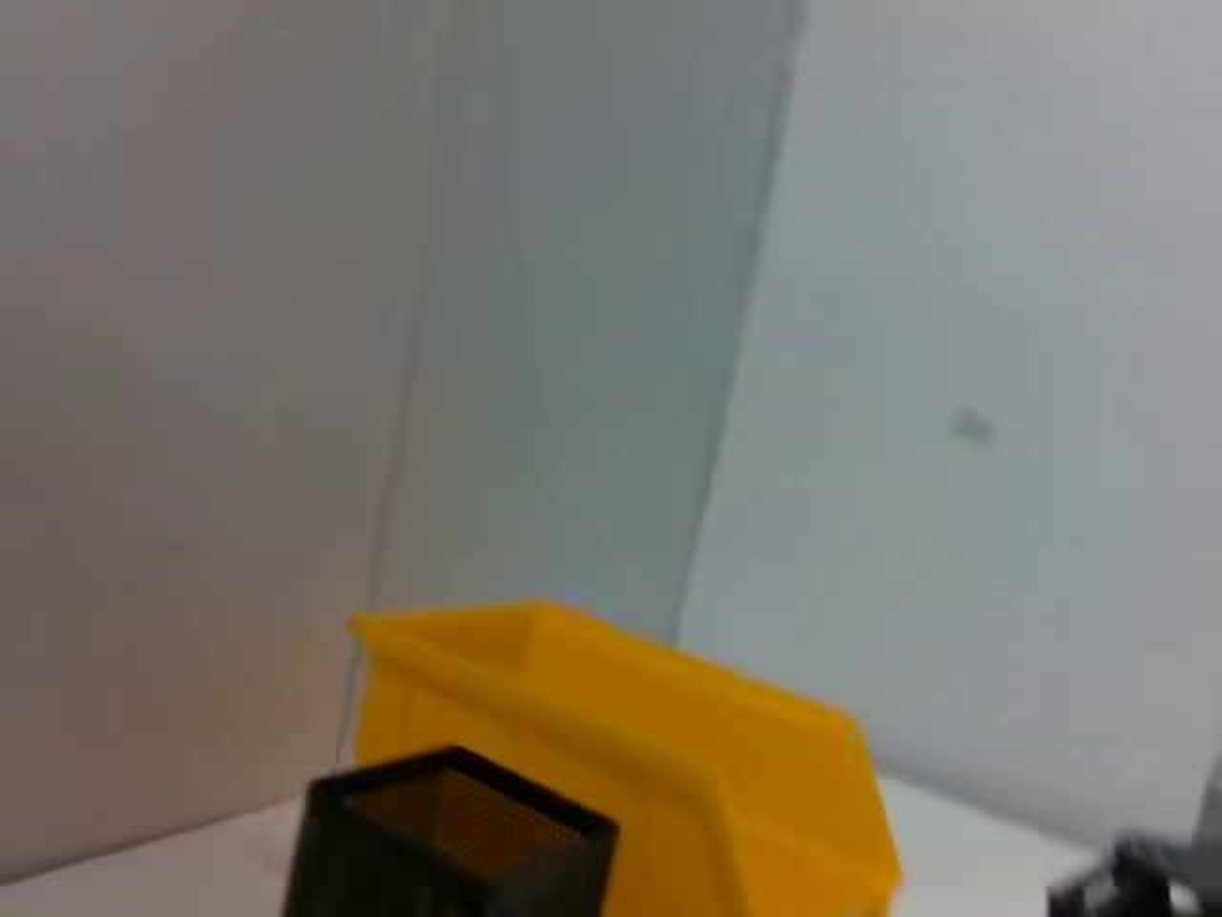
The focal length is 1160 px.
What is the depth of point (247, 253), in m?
0.503
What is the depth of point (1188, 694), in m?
0.817
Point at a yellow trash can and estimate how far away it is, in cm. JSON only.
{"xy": [718, 810], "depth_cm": 40.6}
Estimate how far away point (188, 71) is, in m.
0.460
